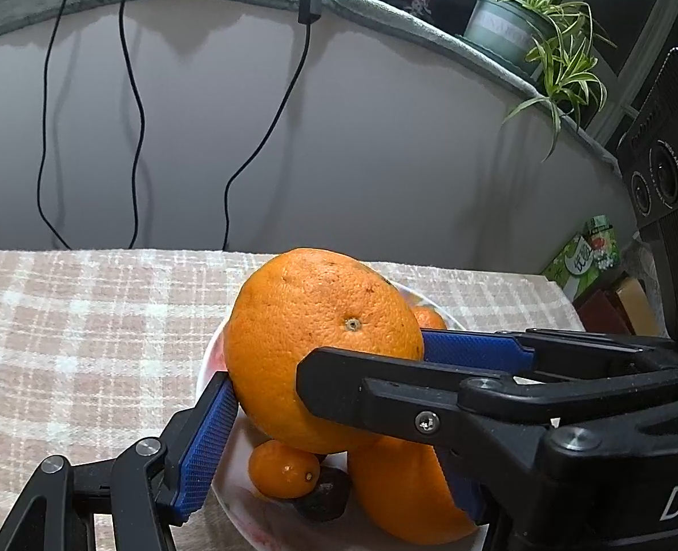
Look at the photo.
1. I'm trying to figure out how much farther back the green box near (x=586, y=254) is than the potted plant near (x=535, y=26). Any idea?
A) 8 in
B) 13 in
B
2. I want the one farther from the camera, the point at (x=561, y=181) or the dark fruit near (x=321, y=494).
A) the point at (x=561, y=181)
B) the dark fruit near (x=321, y=494)
A
3. Not the pixel distance, the real one: how far is the kumquat near (x=284, y=469) from the dark fruit near (x=321, y=494) (inches)? A rough figure will do.
1 in
4. Where along the depth axis is the point at (x=318, y=370), counting from the camera?
A) 3 in
B) 17 in
C) 8 in
A
5. quick q: the kumquat near (x=284, y=469) farther from cam than the point at (x=184, y=31)?
A) Yes
B) No
B
6. Where along the depth axis is the point at (x=186, y=461), counting from the camera?
A) 3 in
B) 6 in
A
7. For this image, determine the depth of the point at (x=294, y=44).
A) 17 in
B) 11 in
B
8. Please tell me the depth of the point at (x=549, y=32) as seen from the camera.
A) 24 in
B) 13 in
B
